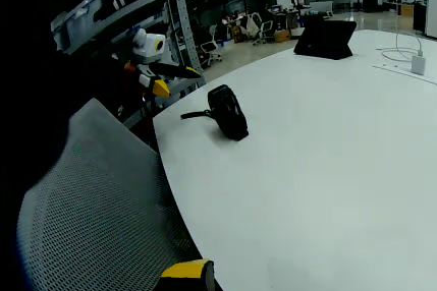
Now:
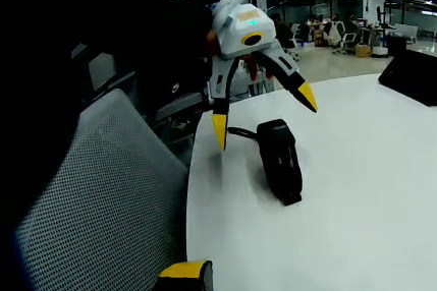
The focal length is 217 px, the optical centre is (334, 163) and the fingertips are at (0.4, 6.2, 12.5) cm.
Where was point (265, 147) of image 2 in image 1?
[215, 107]
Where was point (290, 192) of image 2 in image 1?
[240, 131]
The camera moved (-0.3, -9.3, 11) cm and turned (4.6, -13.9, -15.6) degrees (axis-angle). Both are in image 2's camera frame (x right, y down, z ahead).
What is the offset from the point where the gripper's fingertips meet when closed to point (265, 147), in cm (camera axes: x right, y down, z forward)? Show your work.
Same point in image 1: (215, 107)
Lens distortion: too large to triangulate
Depth ≈ 25.4 cm
Right of the camera ≈ -8.5 cm
Down from the camera ≈ -2.0 cm
Offset = (right, down, depth) - fingertips = (-8.5, -2.0, 25.4) - (0.4, 6.2, 12.5) = (-8.9, -8.2, 12.9) cm
Between the fingers? no
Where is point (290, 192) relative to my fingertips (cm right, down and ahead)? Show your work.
Same point in image 1: (240, 131)
Lens distortion: too large to triangulate
Depth ≈ 26.9 cm
Right of the camera ≈ -5.6 cm
Down from the camera ≈ 3.7 cm
Offset = (right, down, depth) - fingertips = (-5.6, 3.7, 26.9) - (0.4, 6.2, 12.5) = (-6.0, -2.5, 14.4) cm
Between the fingers? no
